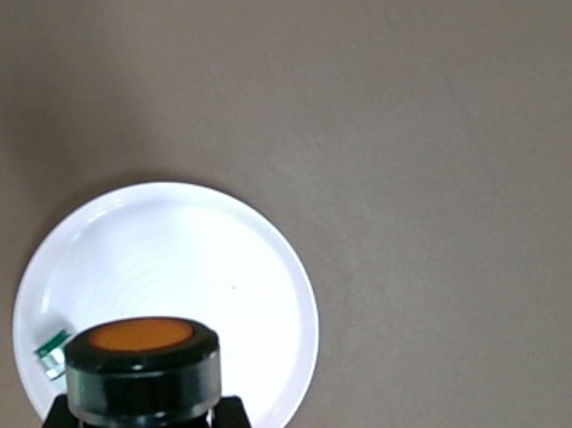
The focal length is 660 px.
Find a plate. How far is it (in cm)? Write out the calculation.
Position in the image: (232, 273)
Endpoints: (19, 287), (318, 327)
Apparent size = sqrt((318 - 19)^2 + (327 - 287)^2) = 302 px
True size: about 18.2 cm
Distance from the camera = focal length * true size / apparent size = 660 * 18.2 / 302 = 39.8 cm
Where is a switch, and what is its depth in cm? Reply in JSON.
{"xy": [143, 371], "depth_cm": 13.2}
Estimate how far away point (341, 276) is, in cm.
41.0
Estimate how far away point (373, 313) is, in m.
0.41
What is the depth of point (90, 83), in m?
0.40
